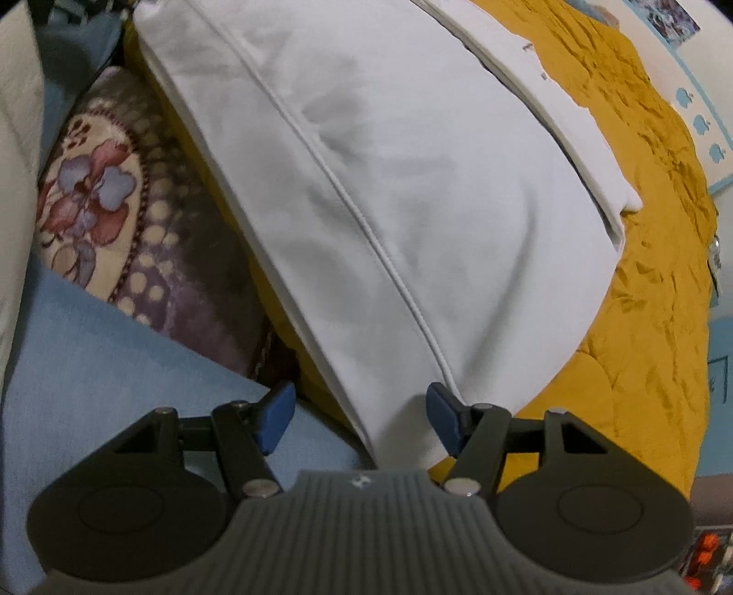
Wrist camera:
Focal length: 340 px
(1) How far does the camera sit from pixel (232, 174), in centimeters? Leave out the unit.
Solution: 15.6
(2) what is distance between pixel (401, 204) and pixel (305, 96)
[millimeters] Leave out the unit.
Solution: 84
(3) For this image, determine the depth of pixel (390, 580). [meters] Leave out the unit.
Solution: 0.038
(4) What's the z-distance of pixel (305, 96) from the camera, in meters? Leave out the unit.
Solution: 0.164
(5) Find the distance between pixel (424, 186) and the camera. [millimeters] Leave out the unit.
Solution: 175
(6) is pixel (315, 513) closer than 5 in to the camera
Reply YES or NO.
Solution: YES
